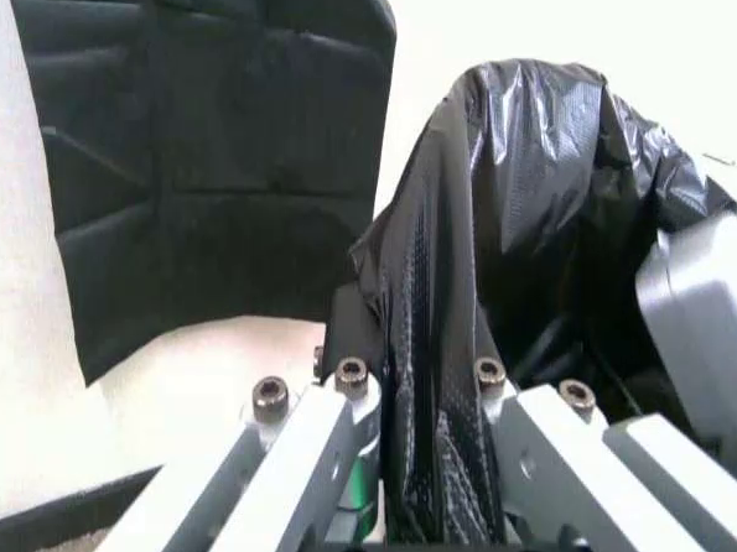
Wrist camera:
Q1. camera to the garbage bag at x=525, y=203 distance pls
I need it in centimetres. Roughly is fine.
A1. 16 cm

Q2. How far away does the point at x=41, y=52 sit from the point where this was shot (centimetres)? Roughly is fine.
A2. 26 cm

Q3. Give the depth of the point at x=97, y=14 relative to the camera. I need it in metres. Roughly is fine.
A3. 0.27 m

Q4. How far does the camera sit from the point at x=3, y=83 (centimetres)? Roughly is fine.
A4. 30 cm

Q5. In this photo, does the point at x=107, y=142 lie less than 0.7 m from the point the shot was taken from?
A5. yep

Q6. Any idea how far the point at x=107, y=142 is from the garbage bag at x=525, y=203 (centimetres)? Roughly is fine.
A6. 31 cm

